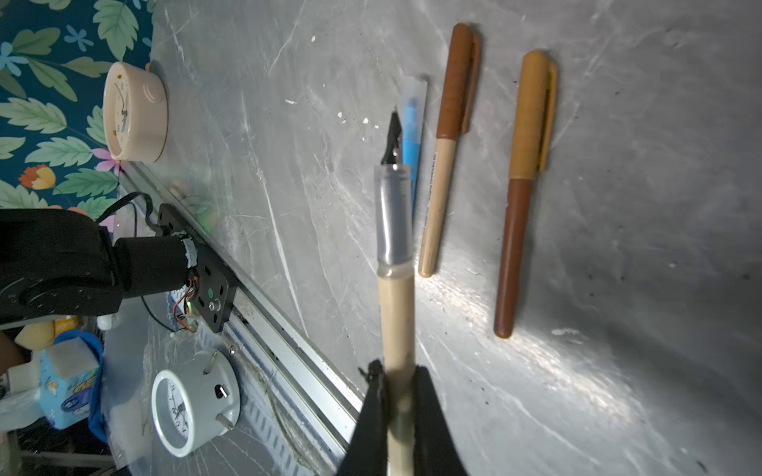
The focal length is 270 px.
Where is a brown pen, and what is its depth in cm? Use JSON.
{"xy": [538, 86], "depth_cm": 12.7}
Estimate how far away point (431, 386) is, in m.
0.076
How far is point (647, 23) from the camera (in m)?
0.116
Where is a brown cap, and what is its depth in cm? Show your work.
Pixel: (466, 42)
Edge pixels: (444, 79), (475, 84)
Size in pixels = √((475 - 444)² + (84 - 79)²) = 31 px
Physical size ≈ 1.7 cm
Distance from the camera = focal length · physical size / size in pixels = 270 · 1.7 / 31 = 14.8 cm
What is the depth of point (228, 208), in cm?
29.9
